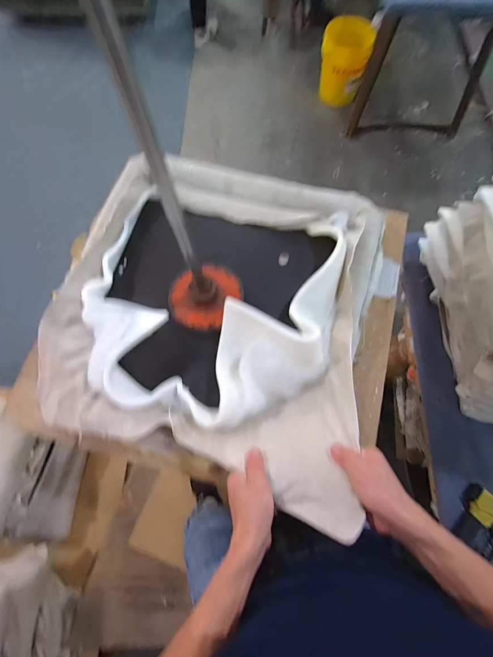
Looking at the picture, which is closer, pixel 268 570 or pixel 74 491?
pixel 268 570

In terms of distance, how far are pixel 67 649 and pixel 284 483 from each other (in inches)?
55.55

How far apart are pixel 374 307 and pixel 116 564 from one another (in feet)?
4.245

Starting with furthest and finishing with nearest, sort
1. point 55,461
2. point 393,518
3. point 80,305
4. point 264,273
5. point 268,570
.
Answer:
point 55,461 → point 264,273 → point 80,305 → point 268,570 → point 393,518

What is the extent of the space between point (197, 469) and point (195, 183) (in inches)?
23.45

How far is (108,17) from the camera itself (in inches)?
9.11

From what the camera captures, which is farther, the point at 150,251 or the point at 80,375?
the point at 150,251

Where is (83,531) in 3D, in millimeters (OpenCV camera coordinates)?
(-676, 849, 1348)

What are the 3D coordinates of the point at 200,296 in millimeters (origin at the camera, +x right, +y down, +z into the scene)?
(-84, -59, 599)

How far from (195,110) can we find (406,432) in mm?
2381

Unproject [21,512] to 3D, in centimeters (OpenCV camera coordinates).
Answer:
(-79.0, 65.1, 115.6)

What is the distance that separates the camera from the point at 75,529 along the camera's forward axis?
1.335m

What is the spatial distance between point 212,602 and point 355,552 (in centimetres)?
17.0

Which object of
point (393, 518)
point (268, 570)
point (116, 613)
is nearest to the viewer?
point (393, 518)

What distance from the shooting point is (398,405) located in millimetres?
1540

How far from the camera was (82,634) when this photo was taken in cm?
118.4

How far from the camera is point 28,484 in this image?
1192mm

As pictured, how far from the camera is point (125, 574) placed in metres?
1.182

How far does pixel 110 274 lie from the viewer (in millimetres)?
638

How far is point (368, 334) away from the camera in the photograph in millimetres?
679

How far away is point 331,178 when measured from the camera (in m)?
2.185

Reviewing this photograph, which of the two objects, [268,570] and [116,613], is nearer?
[268,570]

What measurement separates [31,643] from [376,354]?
1.373 meters
